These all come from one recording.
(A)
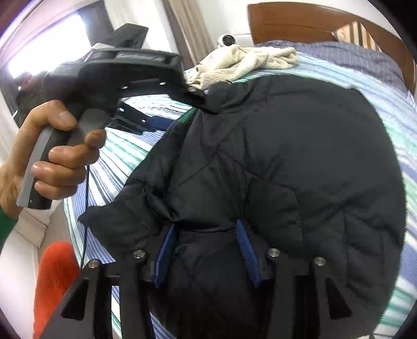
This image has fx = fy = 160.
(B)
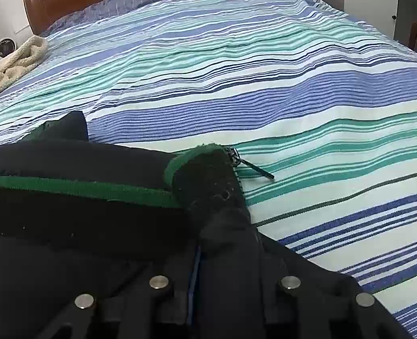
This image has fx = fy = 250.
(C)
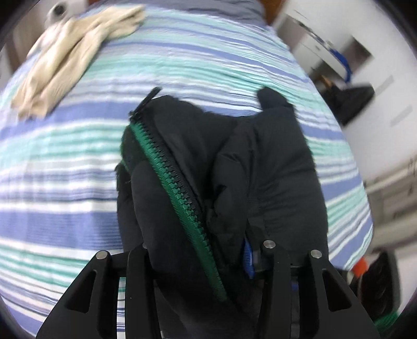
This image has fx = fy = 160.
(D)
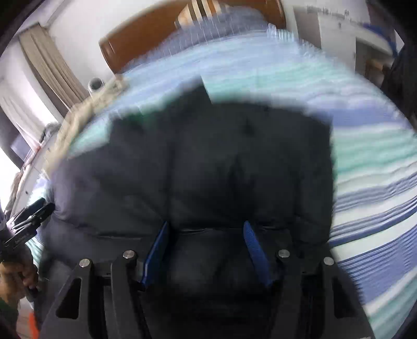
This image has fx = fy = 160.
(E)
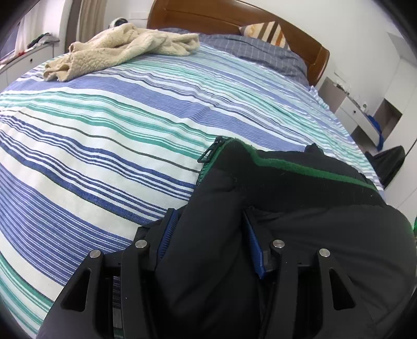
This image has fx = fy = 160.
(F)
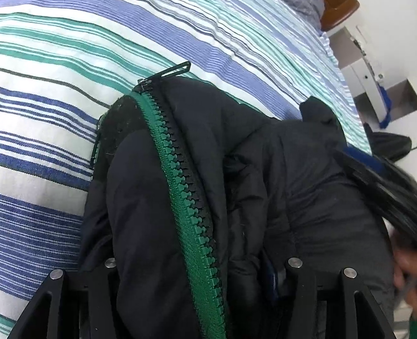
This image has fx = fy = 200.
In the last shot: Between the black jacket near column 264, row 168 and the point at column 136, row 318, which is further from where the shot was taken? black jacket near column 264, row 168
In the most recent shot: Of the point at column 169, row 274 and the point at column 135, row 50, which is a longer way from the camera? point at column 135, row 50
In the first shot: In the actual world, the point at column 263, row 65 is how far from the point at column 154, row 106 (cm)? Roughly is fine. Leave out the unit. 52
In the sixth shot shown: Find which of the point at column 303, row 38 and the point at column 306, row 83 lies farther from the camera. point at column 303, row 38
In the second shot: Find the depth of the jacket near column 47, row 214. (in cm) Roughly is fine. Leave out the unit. 10
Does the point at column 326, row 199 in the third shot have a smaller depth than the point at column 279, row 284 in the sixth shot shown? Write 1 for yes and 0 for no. 0
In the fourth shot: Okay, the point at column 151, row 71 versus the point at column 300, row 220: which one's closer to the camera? point at column 300, row 220
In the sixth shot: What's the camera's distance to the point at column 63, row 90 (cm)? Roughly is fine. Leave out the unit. 10
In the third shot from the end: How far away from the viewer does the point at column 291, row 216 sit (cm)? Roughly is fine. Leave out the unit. 11
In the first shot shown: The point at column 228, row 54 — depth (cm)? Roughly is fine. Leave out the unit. 54
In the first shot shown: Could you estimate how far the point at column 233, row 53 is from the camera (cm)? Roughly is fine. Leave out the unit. 54
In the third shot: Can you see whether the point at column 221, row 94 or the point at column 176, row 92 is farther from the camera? point at column 221, row 94
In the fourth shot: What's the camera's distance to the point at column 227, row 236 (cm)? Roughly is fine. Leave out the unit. 12
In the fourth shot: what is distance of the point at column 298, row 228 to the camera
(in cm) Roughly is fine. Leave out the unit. 10
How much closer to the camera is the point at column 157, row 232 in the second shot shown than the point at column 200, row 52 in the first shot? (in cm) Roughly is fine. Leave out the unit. 152
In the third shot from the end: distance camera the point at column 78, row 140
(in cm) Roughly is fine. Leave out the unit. 47
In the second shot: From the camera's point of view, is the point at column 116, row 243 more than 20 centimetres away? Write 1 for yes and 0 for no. 0
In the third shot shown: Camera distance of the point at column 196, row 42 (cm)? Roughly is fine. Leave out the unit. 46
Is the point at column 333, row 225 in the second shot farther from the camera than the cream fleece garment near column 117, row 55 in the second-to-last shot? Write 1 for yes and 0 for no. 0
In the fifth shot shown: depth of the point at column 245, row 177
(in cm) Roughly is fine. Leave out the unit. 11
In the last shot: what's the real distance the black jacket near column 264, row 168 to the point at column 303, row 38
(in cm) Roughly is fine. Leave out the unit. 81
